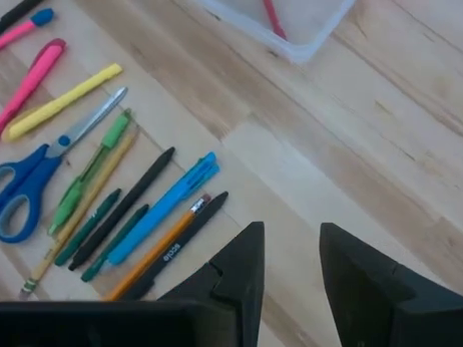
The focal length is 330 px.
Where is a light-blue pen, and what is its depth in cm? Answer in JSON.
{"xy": [203, 170], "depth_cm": 30.3}
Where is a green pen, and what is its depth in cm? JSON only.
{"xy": [110, 201], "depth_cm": 30.9}
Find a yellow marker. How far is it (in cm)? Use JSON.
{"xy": [32, 117], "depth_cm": 32.8}
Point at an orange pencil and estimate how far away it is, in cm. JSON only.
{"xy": [183, 222], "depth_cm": 29.8}
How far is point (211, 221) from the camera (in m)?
0.30
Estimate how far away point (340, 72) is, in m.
0.32
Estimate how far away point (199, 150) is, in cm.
31.7
